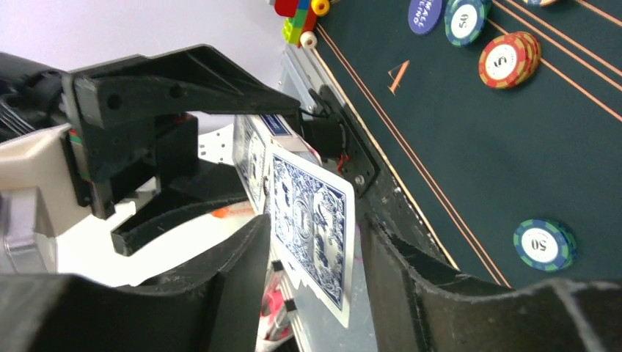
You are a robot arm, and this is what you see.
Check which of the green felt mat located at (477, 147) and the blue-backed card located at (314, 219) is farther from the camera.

The green felt mat

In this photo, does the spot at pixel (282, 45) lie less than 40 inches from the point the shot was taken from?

Yes

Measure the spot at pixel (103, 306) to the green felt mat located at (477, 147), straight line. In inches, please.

Around 12.4 inches

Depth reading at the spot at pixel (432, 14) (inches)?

Around 12.7 inches

